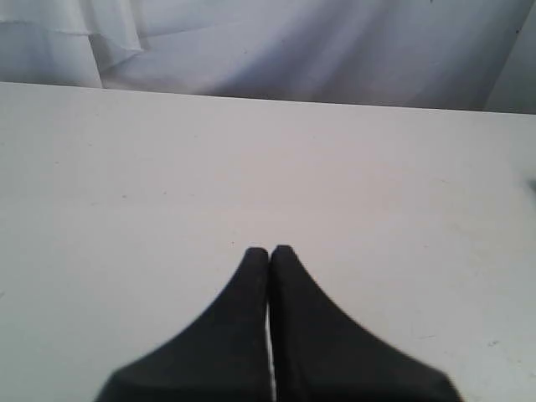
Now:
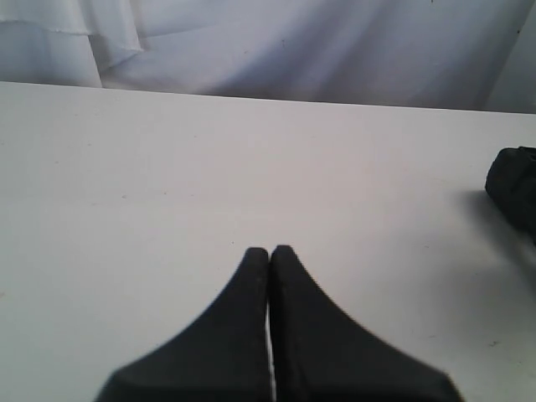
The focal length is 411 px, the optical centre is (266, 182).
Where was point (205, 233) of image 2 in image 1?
[205, 232]
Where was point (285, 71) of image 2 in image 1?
[285, 71]
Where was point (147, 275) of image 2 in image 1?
[147, 274]
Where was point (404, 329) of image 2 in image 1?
[403, 328]
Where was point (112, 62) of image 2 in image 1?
[112, 62]
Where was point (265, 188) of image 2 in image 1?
[264, 187]
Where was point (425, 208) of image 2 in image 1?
[424, 207]
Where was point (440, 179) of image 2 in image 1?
[440, 179]
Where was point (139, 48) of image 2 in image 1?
[139, 49]
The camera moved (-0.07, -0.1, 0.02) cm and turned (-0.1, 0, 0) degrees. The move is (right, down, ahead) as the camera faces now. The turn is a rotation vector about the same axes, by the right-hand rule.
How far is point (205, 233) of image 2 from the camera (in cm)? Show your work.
Same point in image 1: (205, 232)
Lens distortion: small
Corrected for the turn = (205, 232) rotated by (0.1, 0, 0) degrees = (205, 231)
Parallax in y = 231 - 233 = -2 px, too small to triangulate
Estimated depth ≈ 40.2 cm
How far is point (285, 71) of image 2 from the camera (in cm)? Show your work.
Same point in image 1: (285, 71)
Lens distortion: small
Corrected for the turn = (285, 71) rotated by (0.1, 0, 0) degrees = (285, 70)
Parallax in y = 70 - 71 = -1 px, too small to triangulate
Estimated depth ≈ 84.0 cm
